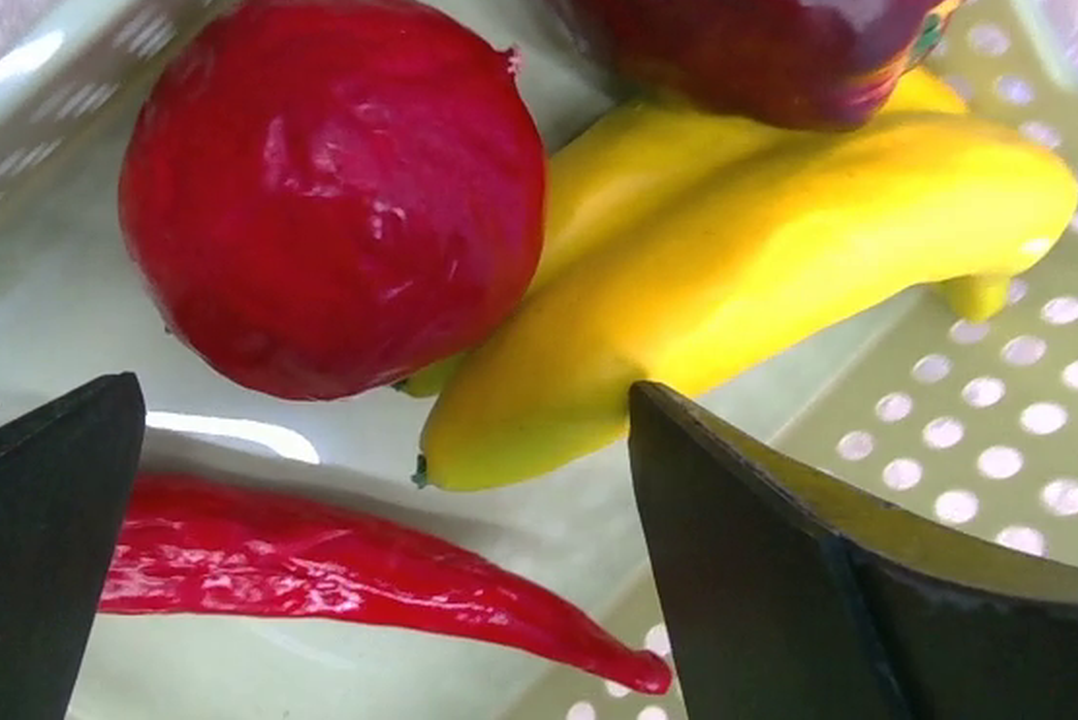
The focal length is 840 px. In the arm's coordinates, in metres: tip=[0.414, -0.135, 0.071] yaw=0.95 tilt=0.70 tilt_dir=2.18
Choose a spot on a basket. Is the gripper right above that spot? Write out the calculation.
Basket: at (1032, 424)
Where the gripper would land: (382, 396)
Error right in the image ~ 0.160 m
Error up in the image ~ -0.024 m
Image right, in the arm's axes = (cos(yaw), sin(yaw)) = (cos(0.95), sin(0.95)) = (0.582, 0.813)
Image up, in the arm's axes = (-sin(yaw), cos(yaw)) = (-0.813, 0.582)
Move = error right * image right + error up * image up = 0.160 * (0.582, 0.813) + (-0.024) * (-0.813, 0.582) = (0.113, 0.116) m
Goal = tip + move = (0.414, -0.135) + (0.113, 0.116) = (0.527, -0.019) m
Length of the move = sqrt(0.113**2 + 0.116**2) = 0.162 m
Lined up (within 0.02 m)? 0.162 >= 0.02, so no
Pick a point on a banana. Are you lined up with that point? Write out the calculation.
Banana: at (888, 206)
Where the gripper would land: (382, 396)
Error right in the image ~ 0.094 m
Error up in the image ~ 0.032 m
Image right, in the arm's axes = (cos(yaw), sin(yaw)) = (cos(0.95), sin(0.95)) = (0.582, 0.813)
Image up, in the arm's axes = (-sin(yaw), cos(yaw)) = (-0.813, 0.582)
Move = error right * image right + error up * image up = 0.094 * (0.582, 0.813) + 0.032 * (-0.813, 0.582) = (0.029, 0.095) m
Goal = tip + move = (0.414, -0.135) + (0.029, 0.095) = (0.443, -0.040) m
Length of the move = sqrt(0.029**2 + 0.095**2) = 0.099 m
Lined up (within 0.02 m)? 0.099 >= 0.02, so no
